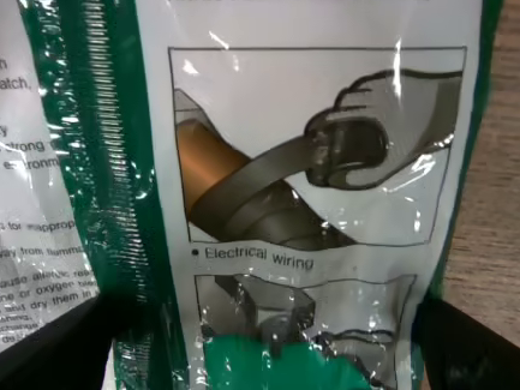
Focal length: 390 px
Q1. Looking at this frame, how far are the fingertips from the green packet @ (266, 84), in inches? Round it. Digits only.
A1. 2

